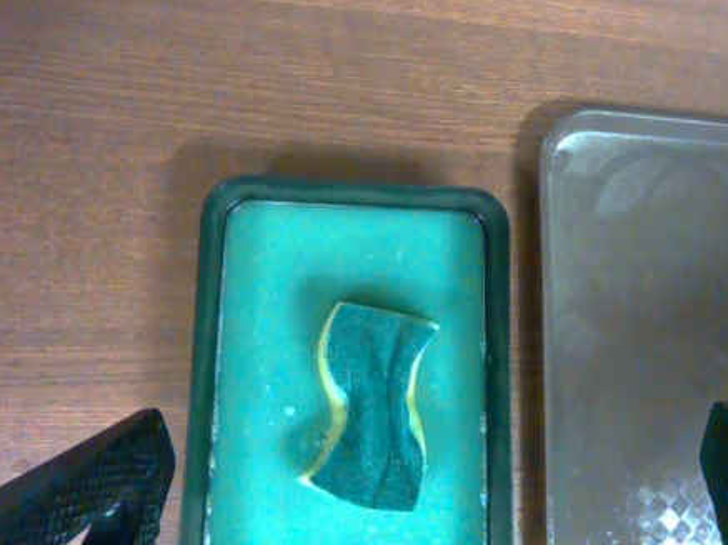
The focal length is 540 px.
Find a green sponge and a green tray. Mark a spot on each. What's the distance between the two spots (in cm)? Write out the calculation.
Green sponge: pixel (367, 469), depth ~ 31.8 cm
Green tray: pixel (245, 189), depth ~ 34.2 cm
Offset in the image plane ~ 18.6 cm
Depth offset = 34.2 - 31.8 = 2.4 cm
Distance = sqrt(offset in the image plane**2 + depth offset**2) = sqrt(18.6**2 + 2.4**2) = 18.8 cm
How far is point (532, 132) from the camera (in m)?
0.42
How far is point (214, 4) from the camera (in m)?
0.39
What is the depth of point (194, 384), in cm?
30.9
